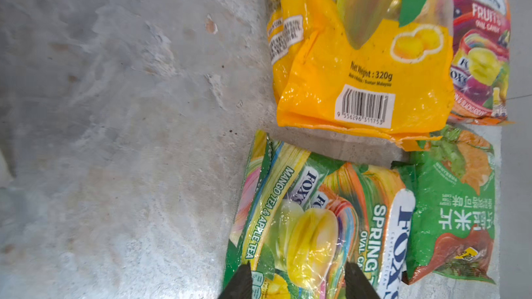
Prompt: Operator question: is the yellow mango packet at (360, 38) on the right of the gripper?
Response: Yes.

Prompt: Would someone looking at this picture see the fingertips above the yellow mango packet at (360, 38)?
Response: No.

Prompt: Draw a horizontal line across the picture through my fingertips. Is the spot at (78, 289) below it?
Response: Yes.

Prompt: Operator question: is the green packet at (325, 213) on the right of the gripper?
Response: Yes.

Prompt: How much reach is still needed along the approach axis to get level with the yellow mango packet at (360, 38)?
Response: 10.2 centimetres.

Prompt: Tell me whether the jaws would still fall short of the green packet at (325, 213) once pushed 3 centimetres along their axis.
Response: Yes.

